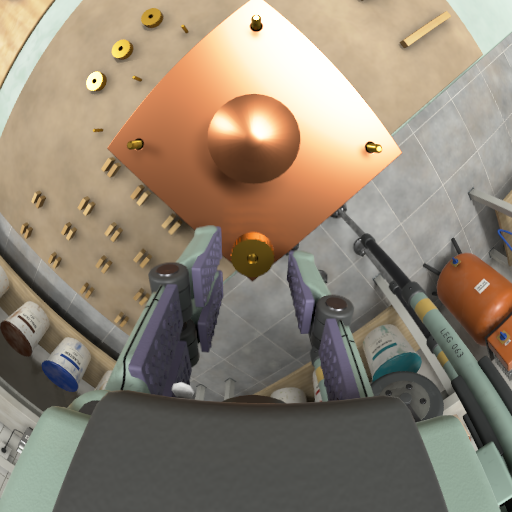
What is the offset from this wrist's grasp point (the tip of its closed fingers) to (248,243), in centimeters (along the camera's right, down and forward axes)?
(-0.4, -2.0, 1.9)

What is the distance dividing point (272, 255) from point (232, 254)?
0.023m

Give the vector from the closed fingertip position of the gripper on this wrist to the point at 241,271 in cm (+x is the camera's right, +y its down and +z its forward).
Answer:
(-0.8, -0.3, 2.7)

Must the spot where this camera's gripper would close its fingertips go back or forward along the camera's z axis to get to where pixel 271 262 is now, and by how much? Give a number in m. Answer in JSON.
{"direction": "forward", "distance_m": 0.024}

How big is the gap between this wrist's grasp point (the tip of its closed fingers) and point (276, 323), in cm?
141.9

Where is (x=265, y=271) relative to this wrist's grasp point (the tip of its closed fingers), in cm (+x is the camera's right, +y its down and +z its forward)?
(0.6, -0.3, 2.7)

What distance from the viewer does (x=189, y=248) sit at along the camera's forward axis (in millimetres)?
113

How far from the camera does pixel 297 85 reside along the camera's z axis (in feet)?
0.404

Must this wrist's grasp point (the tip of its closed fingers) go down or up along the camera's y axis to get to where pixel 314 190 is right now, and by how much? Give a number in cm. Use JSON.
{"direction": "up", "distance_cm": 5.1}

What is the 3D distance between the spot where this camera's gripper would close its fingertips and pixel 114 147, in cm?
11.5

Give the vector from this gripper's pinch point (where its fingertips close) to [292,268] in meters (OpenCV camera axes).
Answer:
(0.019, -0.006, 0.003)

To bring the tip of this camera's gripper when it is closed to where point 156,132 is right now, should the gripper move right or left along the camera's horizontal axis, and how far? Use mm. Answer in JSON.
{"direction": "left", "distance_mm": 56}

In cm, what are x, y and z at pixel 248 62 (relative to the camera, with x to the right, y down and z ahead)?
(-0.4, -10.5, 11.7)

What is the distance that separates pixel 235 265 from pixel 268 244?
0.92 inches

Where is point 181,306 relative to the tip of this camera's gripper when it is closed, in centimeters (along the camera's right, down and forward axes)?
(-2.6, 0.6, -4.0)

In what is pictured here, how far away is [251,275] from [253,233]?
2.5 cm

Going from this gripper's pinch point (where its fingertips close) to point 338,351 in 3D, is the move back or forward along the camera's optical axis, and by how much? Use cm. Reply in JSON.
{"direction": "back", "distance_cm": 5.6}

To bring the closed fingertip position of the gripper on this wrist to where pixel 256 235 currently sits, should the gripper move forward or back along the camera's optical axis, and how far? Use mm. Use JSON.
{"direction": "forward", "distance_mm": 23}

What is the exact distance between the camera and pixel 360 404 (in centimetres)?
2.1

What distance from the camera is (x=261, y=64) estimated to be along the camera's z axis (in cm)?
11.8
